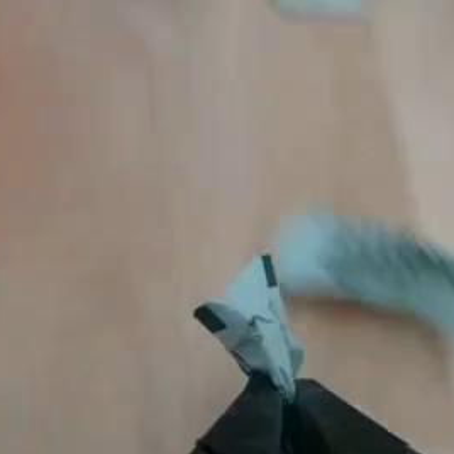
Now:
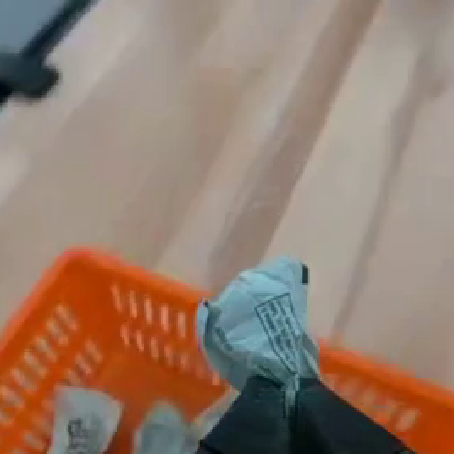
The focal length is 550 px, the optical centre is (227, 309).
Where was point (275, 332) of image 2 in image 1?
moved
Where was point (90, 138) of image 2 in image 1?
out of view
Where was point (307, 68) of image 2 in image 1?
out of view
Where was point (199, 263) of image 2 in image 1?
out of view
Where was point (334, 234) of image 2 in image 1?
out of view
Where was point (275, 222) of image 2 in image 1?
out of view
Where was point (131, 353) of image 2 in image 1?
out of view
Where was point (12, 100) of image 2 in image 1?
out of view
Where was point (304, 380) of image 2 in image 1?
on the gripper
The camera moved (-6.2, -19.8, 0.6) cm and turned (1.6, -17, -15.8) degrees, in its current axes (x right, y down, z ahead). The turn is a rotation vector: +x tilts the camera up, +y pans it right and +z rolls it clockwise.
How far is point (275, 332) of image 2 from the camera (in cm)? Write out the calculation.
Same point in image 1: it moved, so can't triangulate
Depth by eye ≈ 10.8 cm
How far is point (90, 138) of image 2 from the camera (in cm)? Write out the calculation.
Same point in image 1: out of view, so can't triangulate
Depth by eye ≈ 31.1 cm
